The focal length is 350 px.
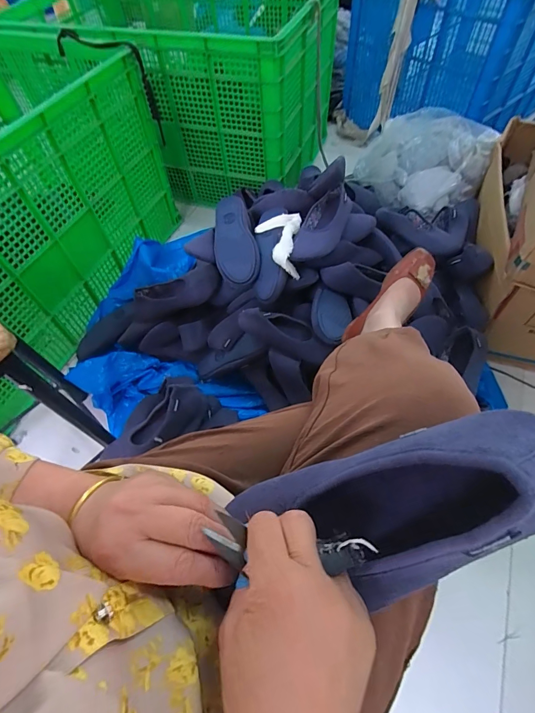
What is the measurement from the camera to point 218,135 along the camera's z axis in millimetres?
1202

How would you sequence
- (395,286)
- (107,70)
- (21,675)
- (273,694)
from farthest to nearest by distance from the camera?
(107,70)
(395,286)
(273,694)
(21,675)

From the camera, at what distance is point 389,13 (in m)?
1.427

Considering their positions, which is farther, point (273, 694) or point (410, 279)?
point (410, 279)

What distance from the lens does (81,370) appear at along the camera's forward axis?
896 mm

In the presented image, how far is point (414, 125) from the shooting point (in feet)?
4.261

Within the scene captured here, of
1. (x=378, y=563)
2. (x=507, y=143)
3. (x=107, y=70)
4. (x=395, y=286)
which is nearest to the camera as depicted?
(x=378, y=563)

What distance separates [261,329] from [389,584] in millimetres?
644

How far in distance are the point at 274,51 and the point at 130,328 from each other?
825mm

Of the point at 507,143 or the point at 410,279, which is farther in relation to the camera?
the point at 507,143

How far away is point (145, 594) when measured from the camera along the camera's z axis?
216 mm

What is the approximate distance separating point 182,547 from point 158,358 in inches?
32.93

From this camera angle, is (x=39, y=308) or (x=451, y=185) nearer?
(x=39, y=308)

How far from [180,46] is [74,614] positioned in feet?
4.256

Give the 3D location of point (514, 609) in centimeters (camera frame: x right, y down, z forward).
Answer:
(48.6, 49.9, 69.7)

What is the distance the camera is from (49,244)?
2.938 ft

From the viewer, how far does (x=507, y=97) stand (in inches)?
54.73

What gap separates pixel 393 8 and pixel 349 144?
0.466m

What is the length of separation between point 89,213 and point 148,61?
514 millimetres

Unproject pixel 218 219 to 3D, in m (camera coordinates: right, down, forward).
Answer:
(-0.122, -0.338, 0.869)

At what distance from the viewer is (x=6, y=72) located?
1189 millimetres

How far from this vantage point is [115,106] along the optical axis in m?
0.982

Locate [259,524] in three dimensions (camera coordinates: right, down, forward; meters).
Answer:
(-0.005, 0.105, 0.218)
